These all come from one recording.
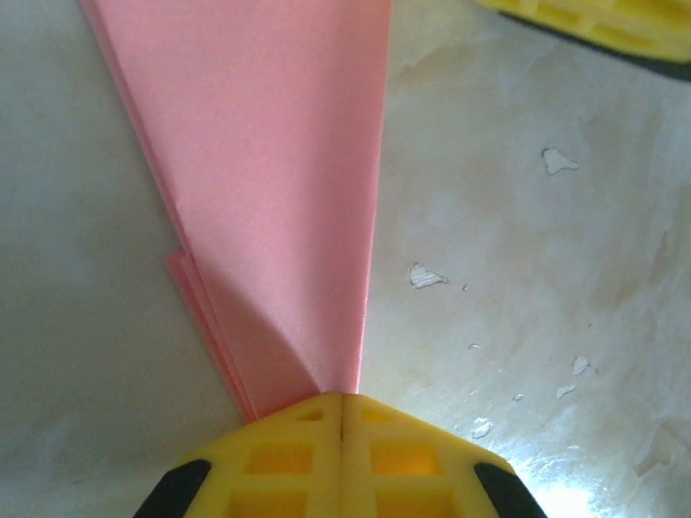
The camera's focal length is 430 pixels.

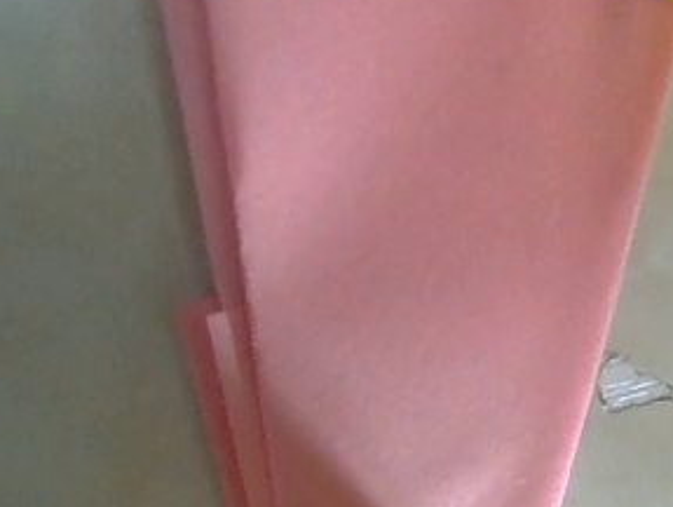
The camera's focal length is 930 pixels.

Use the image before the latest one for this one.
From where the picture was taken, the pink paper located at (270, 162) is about 7 centimetres away.
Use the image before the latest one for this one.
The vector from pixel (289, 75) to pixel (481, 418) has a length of 10 centimetres.
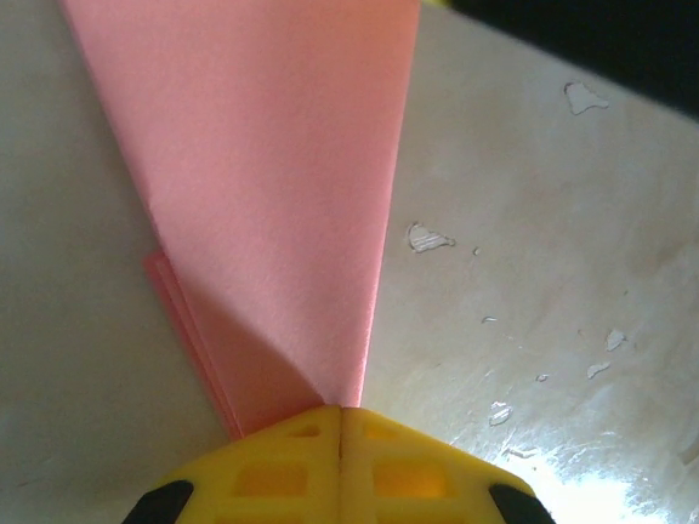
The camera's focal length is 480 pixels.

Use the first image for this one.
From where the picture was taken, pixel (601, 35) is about 7 centimetres away.
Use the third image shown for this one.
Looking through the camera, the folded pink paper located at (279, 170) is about 7 centimetres away.
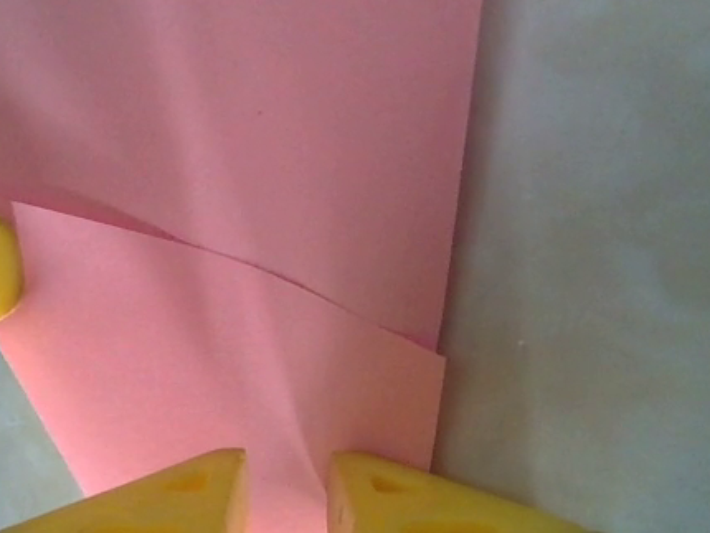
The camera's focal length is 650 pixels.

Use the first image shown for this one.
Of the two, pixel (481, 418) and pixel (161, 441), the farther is pixel (481, 418).
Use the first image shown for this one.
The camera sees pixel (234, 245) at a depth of 7 centimetres.
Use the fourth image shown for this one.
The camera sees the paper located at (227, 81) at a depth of 9 centimetres.
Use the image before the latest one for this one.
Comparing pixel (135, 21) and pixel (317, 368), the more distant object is pixel (317, 368).
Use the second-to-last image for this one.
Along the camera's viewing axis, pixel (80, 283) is 7 centimetres out.
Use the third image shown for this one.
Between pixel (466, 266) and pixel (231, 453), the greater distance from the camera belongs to pixel (466, 266).
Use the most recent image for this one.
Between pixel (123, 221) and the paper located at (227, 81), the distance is 3 centimetres.
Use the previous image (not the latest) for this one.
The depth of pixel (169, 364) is 8 centimetres.
